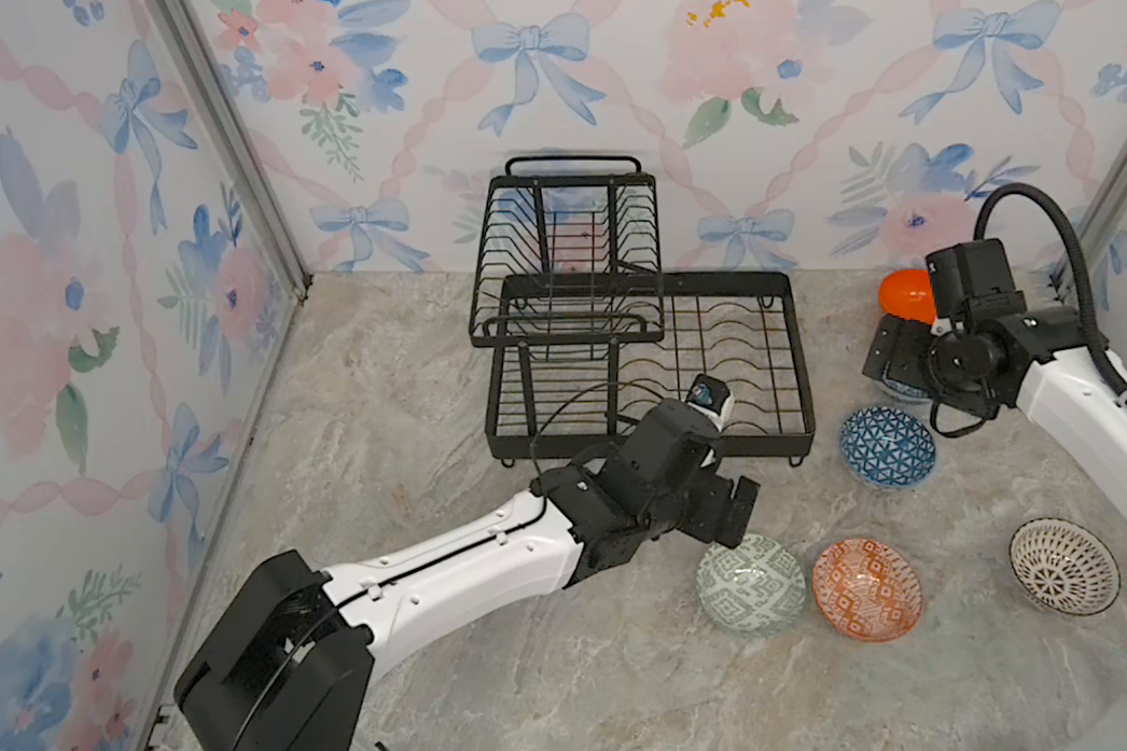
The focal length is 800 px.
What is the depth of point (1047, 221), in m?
0.628
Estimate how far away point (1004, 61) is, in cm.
98.8
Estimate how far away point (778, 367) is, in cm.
112.1
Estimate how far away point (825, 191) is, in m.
1.143
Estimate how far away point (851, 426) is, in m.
1.004
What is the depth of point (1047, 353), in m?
0.589
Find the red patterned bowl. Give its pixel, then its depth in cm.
(867, 593), 90.4 cm
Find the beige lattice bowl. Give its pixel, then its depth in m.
(1052, 559), 0.924 m
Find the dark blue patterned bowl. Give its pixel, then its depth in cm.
(886, 448), 102.2 cm
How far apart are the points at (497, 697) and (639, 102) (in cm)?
73.0
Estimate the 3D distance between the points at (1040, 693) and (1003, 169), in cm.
67.5
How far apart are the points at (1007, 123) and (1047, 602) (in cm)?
60.2
